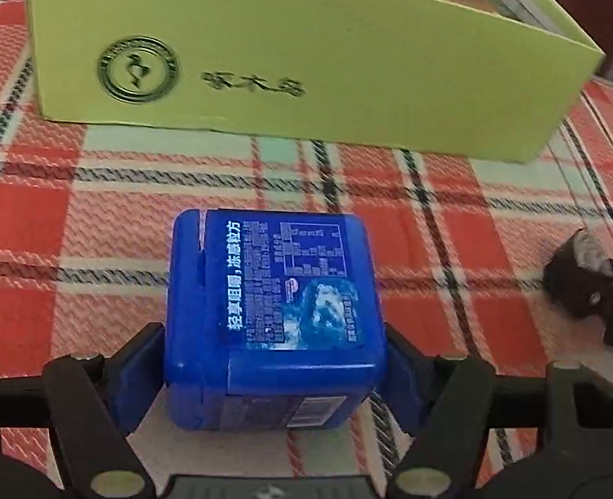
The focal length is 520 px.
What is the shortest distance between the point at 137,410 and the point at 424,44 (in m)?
0.186

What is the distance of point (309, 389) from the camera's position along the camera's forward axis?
0.401 ft

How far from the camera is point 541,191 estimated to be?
290mm

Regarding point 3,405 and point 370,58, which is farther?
point 370,58

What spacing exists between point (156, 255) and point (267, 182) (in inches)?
2.51

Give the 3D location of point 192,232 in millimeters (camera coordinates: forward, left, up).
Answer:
(136, 31, 4)

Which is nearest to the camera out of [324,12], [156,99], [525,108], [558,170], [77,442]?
[77,442]

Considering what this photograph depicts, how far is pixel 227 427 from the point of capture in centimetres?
13.9

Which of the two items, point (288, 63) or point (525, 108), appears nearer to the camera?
point (288, 63)

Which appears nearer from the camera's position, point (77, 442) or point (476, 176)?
point (77, 442)

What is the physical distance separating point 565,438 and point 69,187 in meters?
0.196

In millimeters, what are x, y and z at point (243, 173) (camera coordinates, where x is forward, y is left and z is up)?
(229, 28, 34)

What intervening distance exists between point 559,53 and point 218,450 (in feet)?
0.771

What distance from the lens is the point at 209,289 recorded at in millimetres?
127

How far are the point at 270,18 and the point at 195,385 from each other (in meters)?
0.144

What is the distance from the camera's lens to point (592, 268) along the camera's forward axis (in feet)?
0.710

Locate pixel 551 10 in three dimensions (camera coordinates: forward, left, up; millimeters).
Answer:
(260, -150, 138)

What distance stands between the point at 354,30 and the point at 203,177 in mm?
90

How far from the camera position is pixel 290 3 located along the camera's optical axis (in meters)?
0.186

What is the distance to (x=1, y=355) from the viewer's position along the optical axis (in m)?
0.151

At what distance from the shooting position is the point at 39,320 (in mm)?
163

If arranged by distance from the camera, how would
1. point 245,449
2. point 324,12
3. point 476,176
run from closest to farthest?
point 245,449, point 324,12, point 476,176

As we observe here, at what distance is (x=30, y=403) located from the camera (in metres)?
0.086
